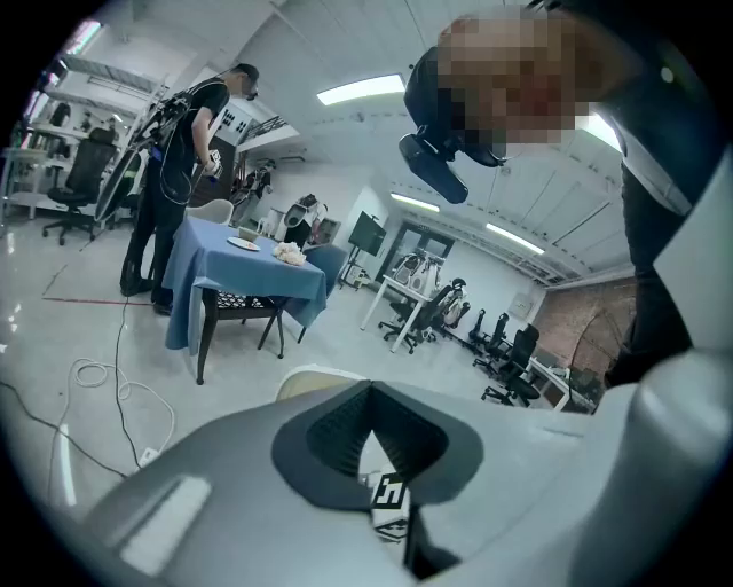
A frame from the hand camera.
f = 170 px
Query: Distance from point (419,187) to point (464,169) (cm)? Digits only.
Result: 137.9
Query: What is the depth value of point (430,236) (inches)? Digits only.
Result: 181.0
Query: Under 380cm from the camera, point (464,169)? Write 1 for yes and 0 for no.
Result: 1
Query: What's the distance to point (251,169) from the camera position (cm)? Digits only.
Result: 457.6
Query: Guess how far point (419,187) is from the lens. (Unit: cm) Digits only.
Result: 340.8
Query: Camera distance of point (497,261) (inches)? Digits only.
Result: 156.7
